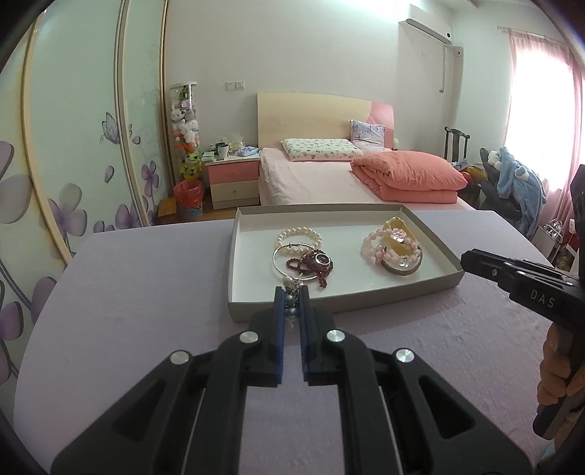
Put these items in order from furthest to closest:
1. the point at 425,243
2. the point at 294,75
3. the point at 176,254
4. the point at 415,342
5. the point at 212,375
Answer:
1. the point at 294,75
2. the point at 425,243
3. the point at 176,254
4. the point at 415,342
5. the point at 212,375

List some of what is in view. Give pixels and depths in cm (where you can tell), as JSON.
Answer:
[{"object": "table cloth", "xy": [128, 292], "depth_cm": 24.4}, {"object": "yellow watch", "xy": [393, 245], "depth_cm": 32.2}, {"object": "shallow white tray", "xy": [435, 252], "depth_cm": 32.2}, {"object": "bed", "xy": [329, 175], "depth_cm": 147.8}, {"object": "pearl bracelet", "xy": [298, 231]}, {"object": "small beaded earring", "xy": [291, 292], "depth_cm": 12.6}]

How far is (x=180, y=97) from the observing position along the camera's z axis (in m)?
1.45

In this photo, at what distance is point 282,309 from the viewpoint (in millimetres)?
101

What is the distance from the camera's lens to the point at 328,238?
1.187 ft

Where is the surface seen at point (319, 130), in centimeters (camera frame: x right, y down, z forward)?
(26.9, -105.4, 199.7)

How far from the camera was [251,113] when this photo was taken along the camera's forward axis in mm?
1843

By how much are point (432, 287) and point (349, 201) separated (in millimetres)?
980

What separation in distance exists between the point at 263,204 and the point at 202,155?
0.81 meters

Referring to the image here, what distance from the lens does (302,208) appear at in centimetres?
39.2

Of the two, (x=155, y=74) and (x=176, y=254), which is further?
(x=155, y=74)

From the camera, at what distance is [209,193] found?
1.97 meters

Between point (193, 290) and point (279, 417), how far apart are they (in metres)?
0.18

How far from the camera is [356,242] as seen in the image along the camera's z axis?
1.167ft

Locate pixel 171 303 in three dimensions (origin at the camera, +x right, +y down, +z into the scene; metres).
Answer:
(-0.148, 0.080, 0.240)

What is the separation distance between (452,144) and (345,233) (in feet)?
8.87

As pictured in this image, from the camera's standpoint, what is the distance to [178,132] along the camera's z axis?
1.60 metres

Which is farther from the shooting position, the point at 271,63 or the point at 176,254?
the point at 271,63
